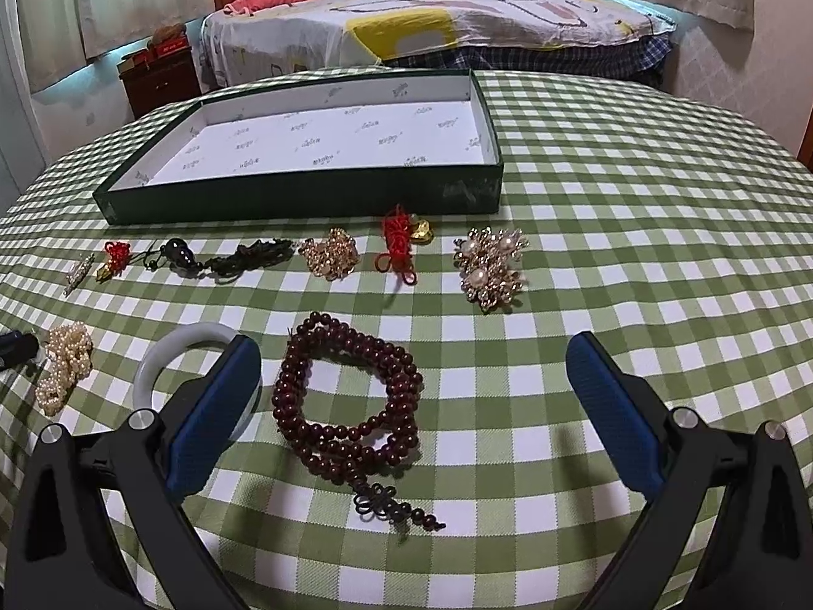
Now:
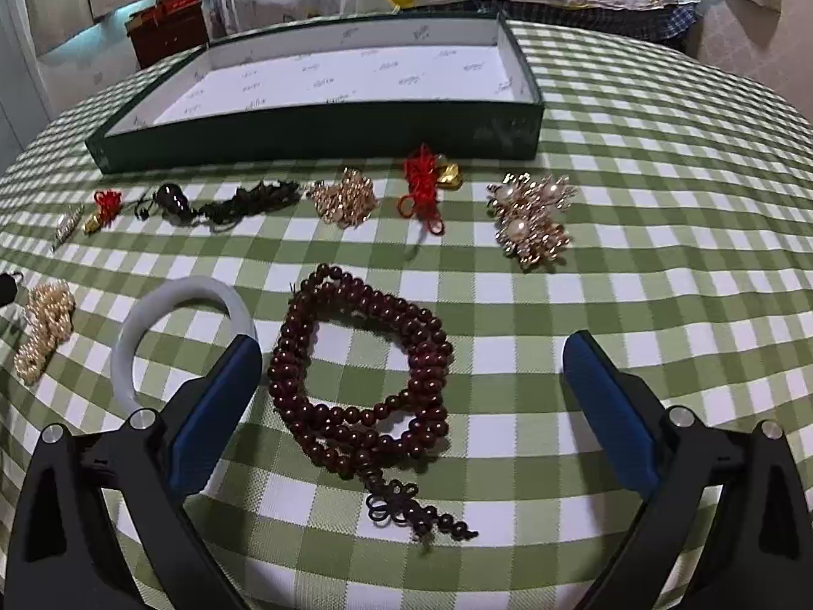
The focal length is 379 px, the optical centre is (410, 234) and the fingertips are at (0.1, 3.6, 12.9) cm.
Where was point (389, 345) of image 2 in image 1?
[370, 377]
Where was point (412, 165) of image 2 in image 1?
[389, 224]
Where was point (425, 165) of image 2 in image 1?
[400, 223]
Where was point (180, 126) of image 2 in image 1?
[183, 186]
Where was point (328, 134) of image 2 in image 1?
[316, 195]
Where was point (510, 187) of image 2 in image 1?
[472, 241]
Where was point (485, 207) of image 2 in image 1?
[452, 259]
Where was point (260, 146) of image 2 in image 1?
[255, 206]
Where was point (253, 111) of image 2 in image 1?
[249, 175]
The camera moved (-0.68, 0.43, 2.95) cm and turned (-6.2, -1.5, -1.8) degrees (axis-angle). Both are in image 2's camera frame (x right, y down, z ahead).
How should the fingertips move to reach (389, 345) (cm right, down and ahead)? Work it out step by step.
Same point in image 1: (370, 377)
Lens distortion: too large to triangulate
Depth by eye ≈ 12.7 cm
Right of the camera = (x - centre x) × depth / focal length = (389 - 410) × 12.7 / 379 = -0.7 cm
Down from the camera = (y - centre y) × depth / focal length = (345 - 234) × 12.7 / 379 = 3.7 cm
Offset = (right, down, depth) - fingertips = (-0.7, 3.7, 12.7) - (0.1, 3.6, 12.9) = (-0.8, 0.1, -0.2) cm
Between the fingers? yes
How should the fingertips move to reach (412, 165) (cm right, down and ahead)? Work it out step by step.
Same point in image 1: (389, 224)
Lens distortion: small
With the camera's turn undone = (389, 224) rotated by (6.2, 1.5, 1.8) degrees = (400, 182)
Parallax in y = 182 - 165 = 17 px
Pixels from centre = 182 - 234 = -52 px
Depth = (focal length × move down - pixels from centre × move ahead) / parallax = (379 × 0.43 - (-52) × 2.95) / 17 = (162.97 - (-153.4)) / 17 = 316.37 / 17 = 18.6 cm
Right of the camera = (x - centre x) × depth / focal length = (412 - 410) × 18.6 / 379 = 0.1 cm
Down from the camera = (y - centre y) × depth / focal length = (165 - 234) × 18.6 / 379 = -3.4 cm
Offset = (right, down, depth) - fingertips = (0.1, -3.4, 18.6) - (0.1, 3.6, 12.9) = (0.0, -7.0, 5.7) cm
Between the fingers? no
